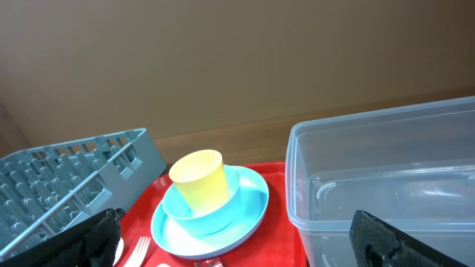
Depth aside, aligning with the plate at (194, 248) needs a move of 5.5cm to the left and 19.8cm down.
Aiming the end effector at the white fork requires, in the camera image, a move down.
From the fingertips, the distance to the light blue bowl at (198, 225) comes to 23.4cm.
Along where the gripper points, the separation between its tips and the plate at (194, 248) is 15.2cm.
The along-axis distance from the fingertips to the cup at (195, 185) works out to 18.0cm.
